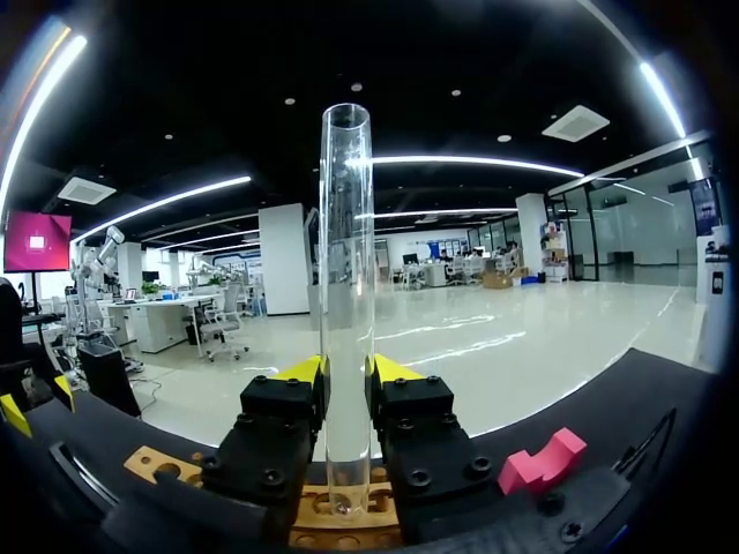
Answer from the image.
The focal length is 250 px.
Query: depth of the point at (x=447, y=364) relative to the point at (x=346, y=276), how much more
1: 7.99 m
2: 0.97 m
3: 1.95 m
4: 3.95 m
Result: 3
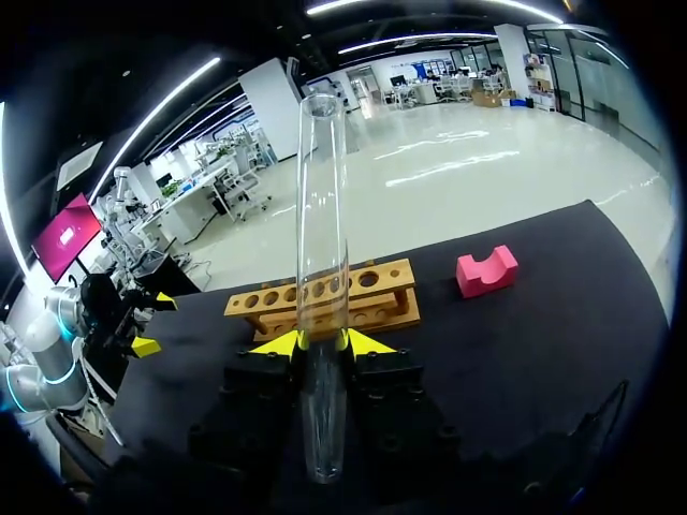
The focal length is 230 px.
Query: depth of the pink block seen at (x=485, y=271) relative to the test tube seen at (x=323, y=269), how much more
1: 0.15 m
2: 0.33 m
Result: 1
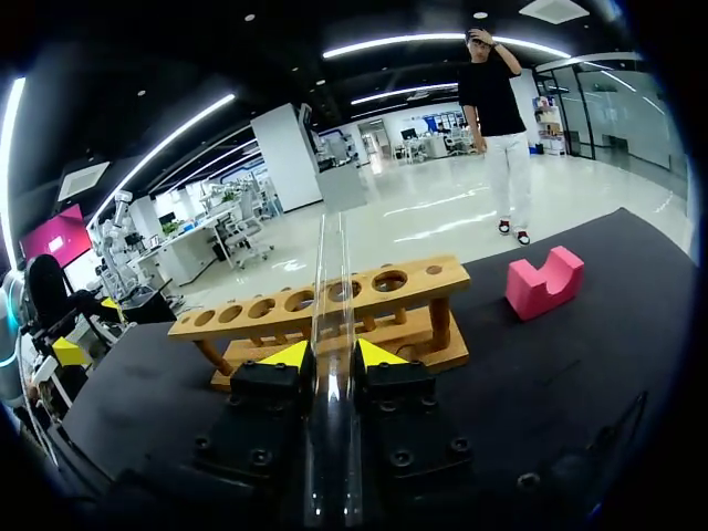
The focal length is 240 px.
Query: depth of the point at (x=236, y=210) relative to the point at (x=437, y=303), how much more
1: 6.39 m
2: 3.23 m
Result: 2
